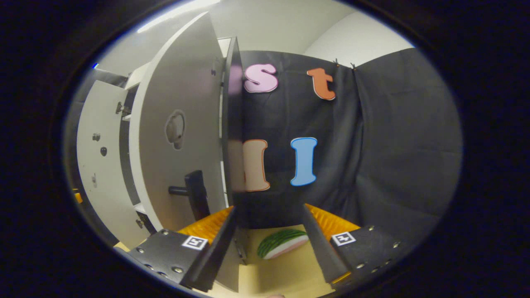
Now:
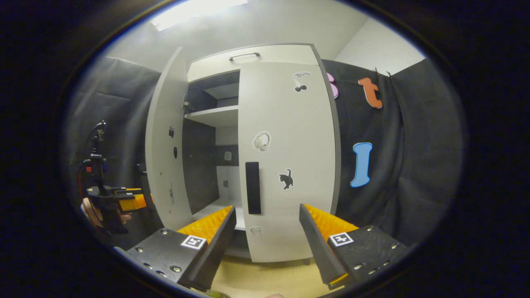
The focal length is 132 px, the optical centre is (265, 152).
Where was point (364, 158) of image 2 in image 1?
[307, 154]
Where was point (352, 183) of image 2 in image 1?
[292, 182]
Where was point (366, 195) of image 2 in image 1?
[313, 195]
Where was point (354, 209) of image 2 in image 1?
[300, 209]
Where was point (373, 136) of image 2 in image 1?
[319, 131]
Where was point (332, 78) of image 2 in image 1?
[273, 69]
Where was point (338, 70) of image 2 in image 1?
[285, 61]
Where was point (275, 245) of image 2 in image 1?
hidden
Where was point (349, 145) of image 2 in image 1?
[286, 141]
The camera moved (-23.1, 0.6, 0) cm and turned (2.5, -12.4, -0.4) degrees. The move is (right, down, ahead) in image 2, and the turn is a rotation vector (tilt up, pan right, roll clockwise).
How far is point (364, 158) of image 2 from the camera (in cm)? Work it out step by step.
Match in image 1: (307, 154)
Lens distortion: too large to triangulate
Depth: about 66.7 cm
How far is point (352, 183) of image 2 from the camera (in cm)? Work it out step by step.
Match in image 1: (292, 182)
Lens distortion: too large to triangulate
Depth: about 68.5 cm
